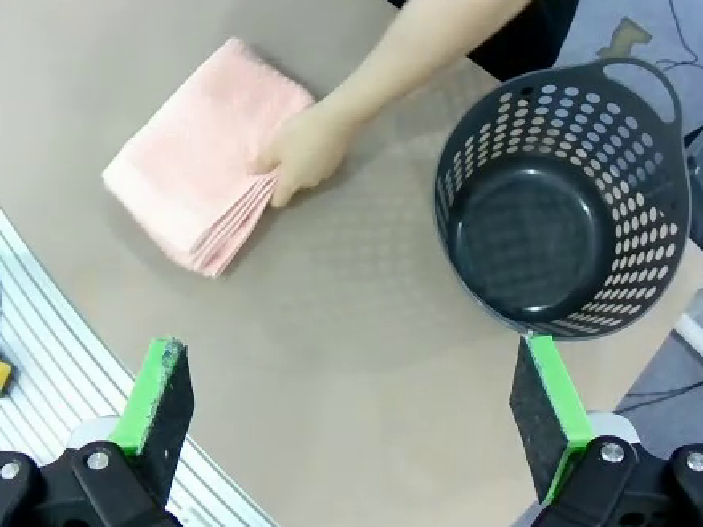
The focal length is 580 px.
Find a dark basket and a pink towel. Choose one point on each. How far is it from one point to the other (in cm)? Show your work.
Dark basket: at (562, 182), depth ≈ 67.2 cm
Pink towel: at (185, 180), depth ≈ 68.8 cm
Difference in the image plane ≈ 45.8 cm
Depth difference = 68.8 − 67.2 = 1.6 cm
Distance = √(difference in the image plane² + depth difference²) = √(45.8² + 1.6²) = 45.8 cm
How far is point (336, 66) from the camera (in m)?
0.766
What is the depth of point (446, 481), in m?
0.616
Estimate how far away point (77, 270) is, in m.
0.743
